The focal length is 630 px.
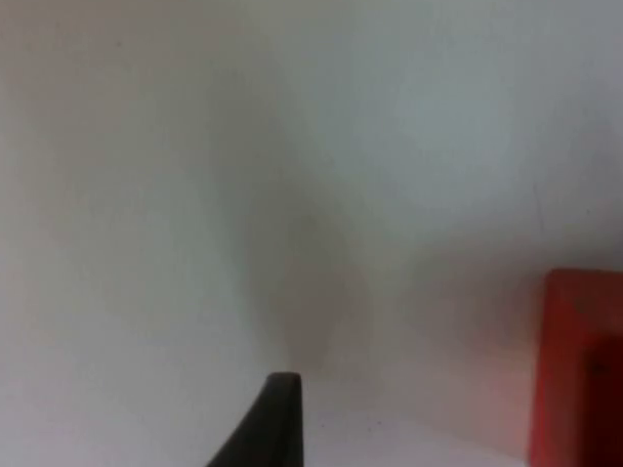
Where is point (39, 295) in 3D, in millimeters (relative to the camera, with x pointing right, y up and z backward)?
(-55, -13, -130)

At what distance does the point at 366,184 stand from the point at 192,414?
0.207ft

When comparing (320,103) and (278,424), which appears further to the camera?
(320,103)

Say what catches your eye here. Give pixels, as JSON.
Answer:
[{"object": "red cube", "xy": [591, 376]}]

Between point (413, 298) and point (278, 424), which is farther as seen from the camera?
point (413, 298)

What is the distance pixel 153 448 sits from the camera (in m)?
0.138

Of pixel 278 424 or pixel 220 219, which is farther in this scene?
pixel 220 219

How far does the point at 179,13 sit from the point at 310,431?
9.3 cm

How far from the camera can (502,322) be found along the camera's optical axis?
145mm

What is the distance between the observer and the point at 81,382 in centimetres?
13.4

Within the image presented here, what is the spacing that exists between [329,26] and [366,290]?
57mm

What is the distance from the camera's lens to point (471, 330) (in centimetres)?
14.4

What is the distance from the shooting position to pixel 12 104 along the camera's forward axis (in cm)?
12.4

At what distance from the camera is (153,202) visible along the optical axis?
0.427 ft

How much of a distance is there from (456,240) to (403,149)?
0.024 meters

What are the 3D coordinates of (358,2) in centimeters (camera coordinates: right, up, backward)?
(1.0, 4.7, -13.0)

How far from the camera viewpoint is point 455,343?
144 millimetres

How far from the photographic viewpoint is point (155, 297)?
5.25 inches
